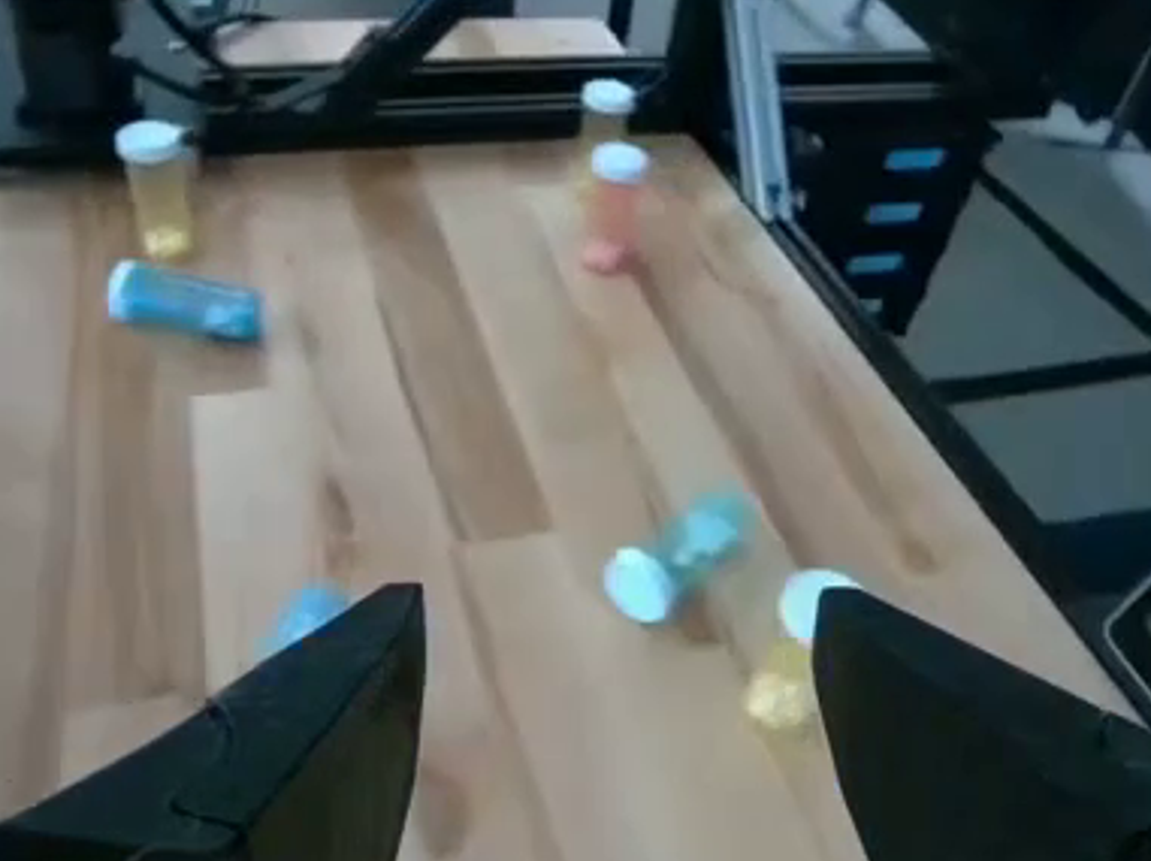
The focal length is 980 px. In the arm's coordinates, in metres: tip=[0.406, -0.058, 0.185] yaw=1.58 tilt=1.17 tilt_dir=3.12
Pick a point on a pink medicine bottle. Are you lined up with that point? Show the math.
Pink medicine bottle: pixel (620, 158)
Spot straight below the gripper: below the picture
Error right in the picture ≈ 0.032 m
Error up in the picture ≈ 0.380 m
Picture right, in the arm's axes = (cos(yaw), sin(yaw)) = (cos(1.58), sin(1.58)) = (-0.009, 1.000)
Picture up, in the arm's axes = (-sin(yaw), cos(yaw)) = (-1.000, -0.009)
Move = error right × picture right + error up × picture up = 0.032 × (-0.009, 1.000) + 0.380 × (-1.000, -0.009) = (-0.380, 0.029) m
Goal = tip + move = (0.406, -0.058) + (-0.380, 0.029) = (0.026, -0.029) m
Length of the move = √((-0.380)² + 0.029²) = 0.381 m
Lined up (within 0.02 m)? 0.381 ≥ 0.02, so no
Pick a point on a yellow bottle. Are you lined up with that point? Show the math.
Yellow bottle: pixel (152, 149)
Spot straight below the gripper: below the picture
Error right in the picture ≈ -0.182 m
Error up in the picture ≈ 0.351 m
Picture right, in the arm's axes = (cos(yaw), sin(yaw)) = (cos(1.58), sin(1.58)) = (-0.009, 1.000)
Picture up, in the arm's axes = (-sin(yaw), cos(yaw)) = (-1.000, -0.009)
Move = error right × picture right + error up × picture up = -0.182 × (-0.009, 1.000) + 0.351 × (-1.000, -0.009) = (-0.349, -0.185) m
Goal = tip + move = (0.406, -0.058) + (-0.349, -0.185) = (0.057, -0.243) m
Length of the move = √((-0.349)² + (-0.185)²) = 0.395 m
Lined up (within 0.02 m)? 0.395 ≥ 0.02, so no
